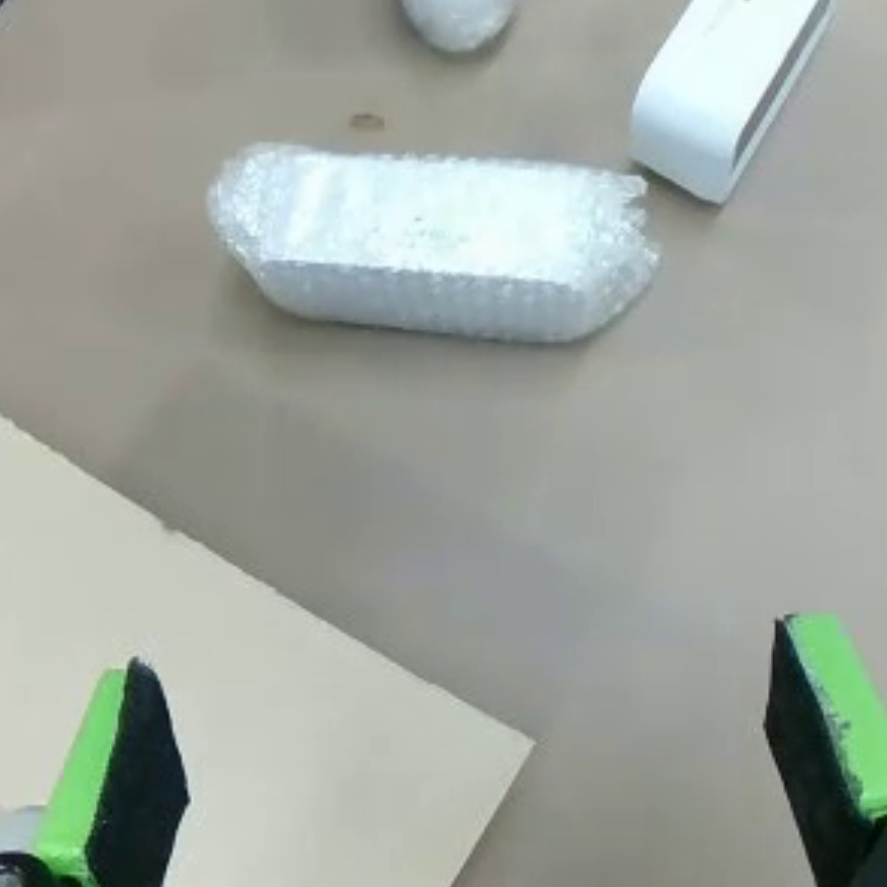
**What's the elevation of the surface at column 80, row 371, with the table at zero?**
approximately 0.0 in

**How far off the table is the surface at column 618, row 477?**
approximately 0.0 in

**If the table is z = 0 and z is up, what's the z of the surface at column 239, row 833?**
approximately 4.3 in

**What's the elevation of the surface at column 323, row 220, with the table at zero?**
approximately 3.1 in

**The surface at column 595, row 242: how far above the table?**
approximately 3.0 in

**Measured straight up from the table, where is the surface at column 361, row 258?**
approximately 3.0 in

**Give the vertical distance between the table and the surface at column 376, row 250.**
approximately 3.0 in

